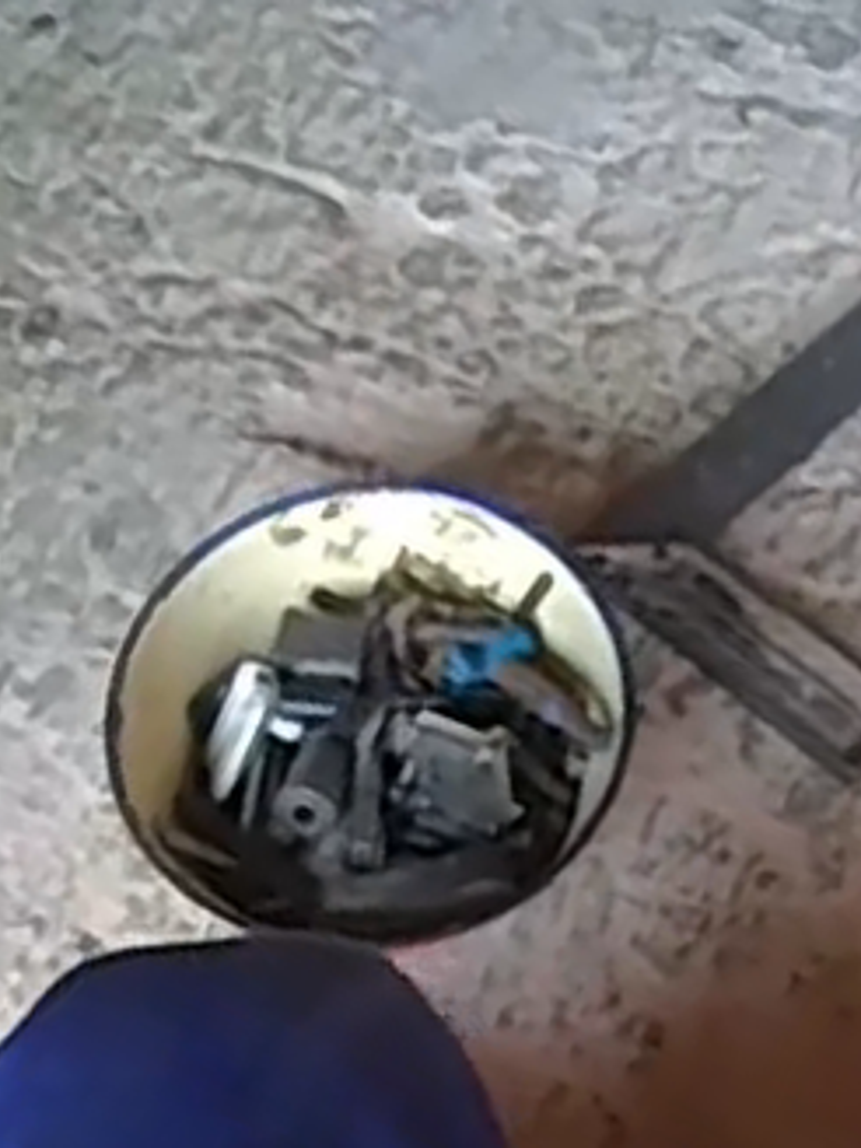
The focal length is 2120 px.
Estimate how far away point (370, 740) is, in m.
0.743
